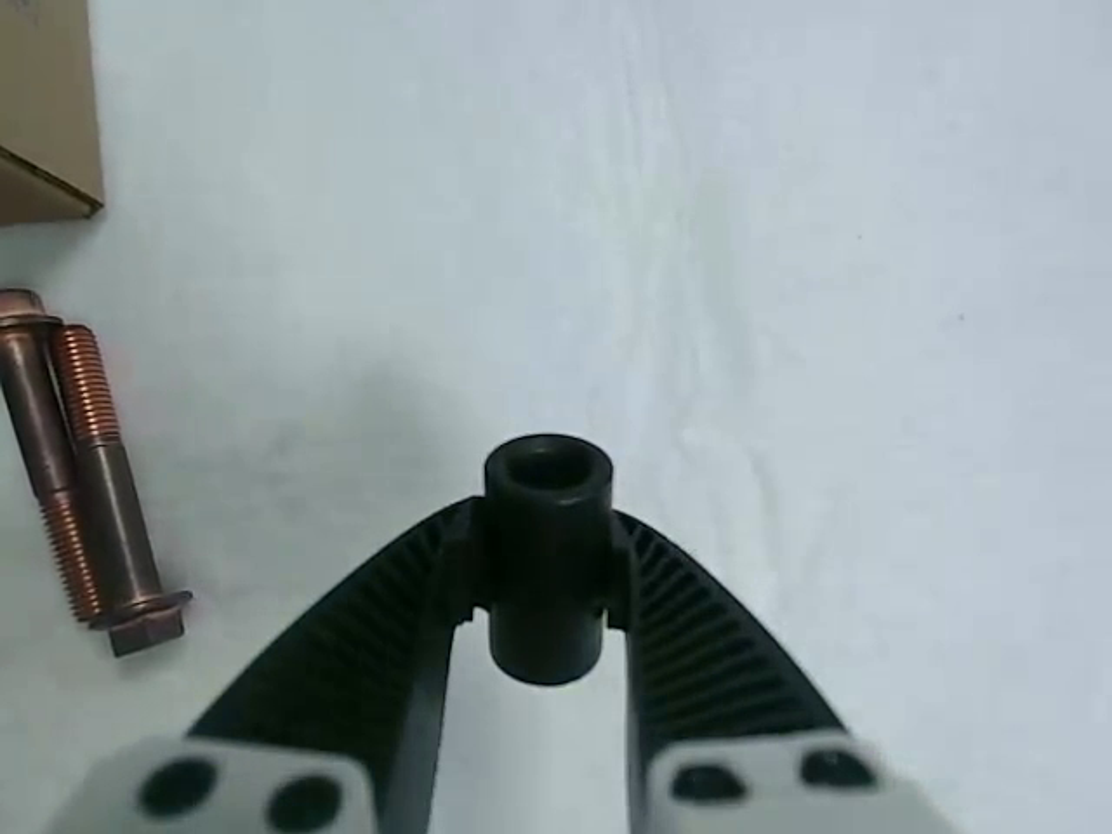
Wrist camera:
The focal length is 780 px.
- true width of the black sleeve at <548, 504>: 2.4 cm.
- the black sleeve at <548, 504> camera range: 12.0 cm.
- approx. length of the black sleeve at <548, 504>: 4.3 cm.
